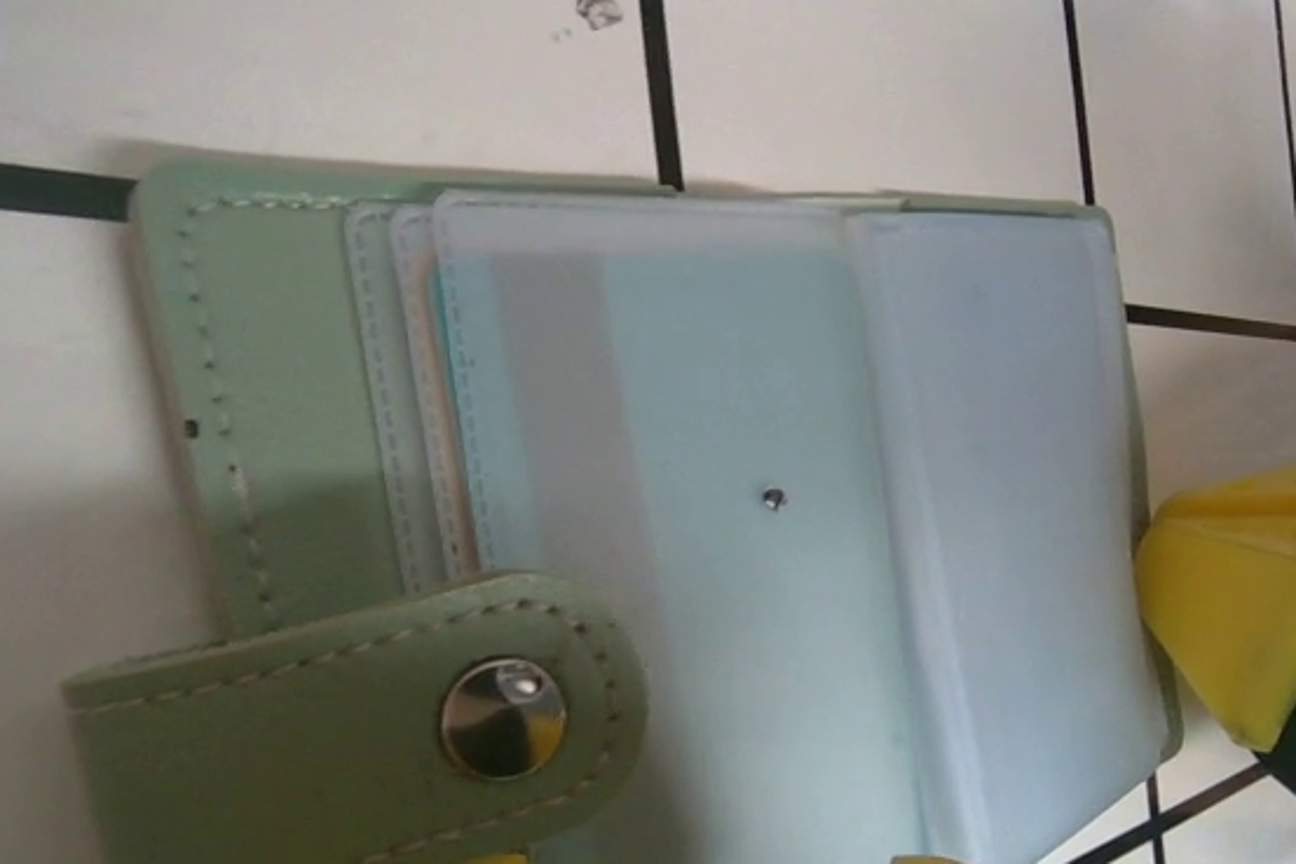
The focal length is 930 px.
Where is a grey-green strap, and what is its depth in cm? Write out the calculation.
Position in the image: (270, 776)
Edges: (99, 820), (640, 683)
Size in pixels = sqrt((640 - 99)**2 + (820 - 683)**2) = 558 px
Physical size ~ 4.2 cm
Depth = focal length * physical size / size in pixels = 930 * 4.2 / 558 = 7.0 cm
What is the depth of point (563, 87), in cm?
10.9
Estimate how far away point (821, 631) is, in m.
0.117
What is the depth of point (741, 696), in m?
0.110
